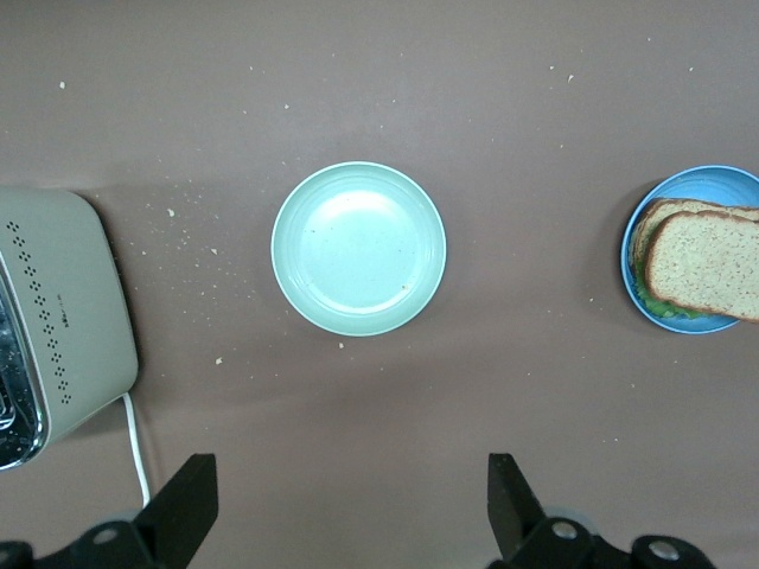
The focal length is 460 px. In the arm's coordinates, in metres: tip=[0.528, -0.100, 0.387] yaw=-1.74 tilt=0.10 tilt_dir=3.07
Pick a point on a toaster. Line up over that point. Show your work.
Toaster: pixel (59, 320)
Going straight down, the gripper lands at: (371, 281)
Offset right in the picture ≈ -0.281 m
Offset up in the picture ≈ -0.006 m
Picture right, in the arm's axes = (cos(yaw), sin(yaw)) = (cos(-1.74), sin(-1.74)) = (-0.168, -0.986)
Picture up, in the arm's axes = (-sin(yaw), cos(yaw)) = (0.986, -0.168)
Move = offset right · picture right + offset up · picture up = -0.281 · (-0.168, -0.986) + (-0.006) · (0.986, -0.168) = (0.041, 0.278) m
Goal = tip + move = (0.528, -0.100) + (0.041, 0.278) = (0.569, 0.178) m
Length of the move = √(0.041² + 0.278²) = 0.281 m
Lined up before the move (within 0.02 m)? 0.281 ≥ 0.02, so no
